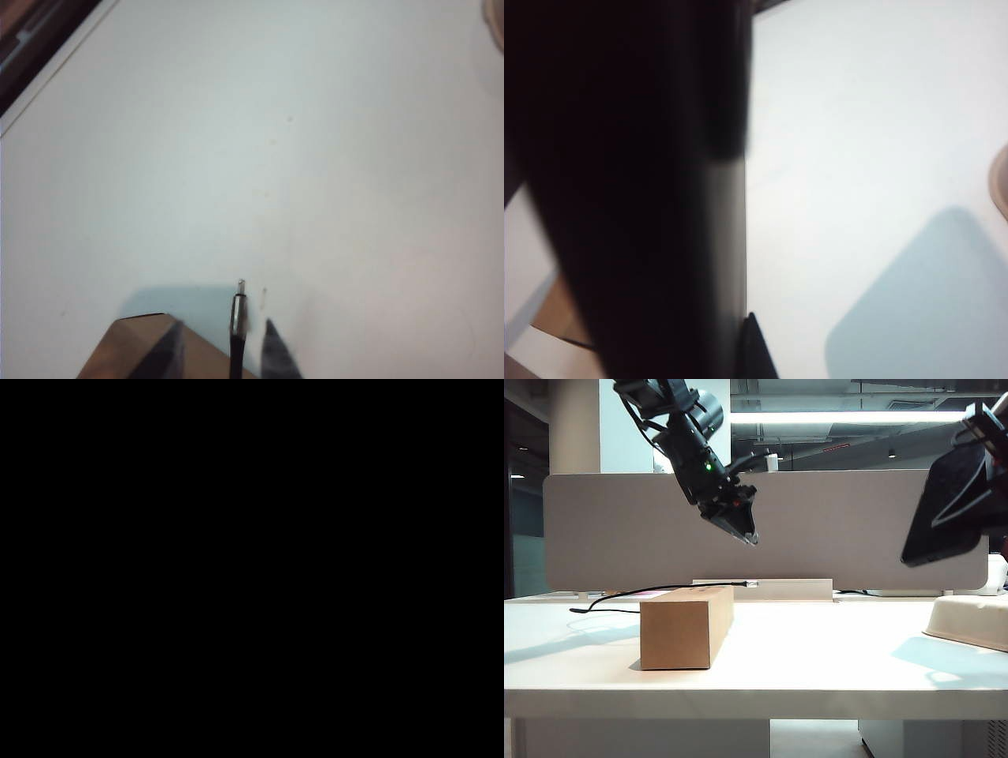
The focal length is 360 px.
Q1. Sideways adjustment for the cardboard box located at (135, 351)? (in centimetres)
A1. left 5

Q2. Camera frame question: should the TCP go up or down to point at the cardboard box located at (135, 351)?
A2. down

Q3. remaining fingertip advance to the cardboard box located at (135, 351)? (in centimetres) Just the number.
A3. 5

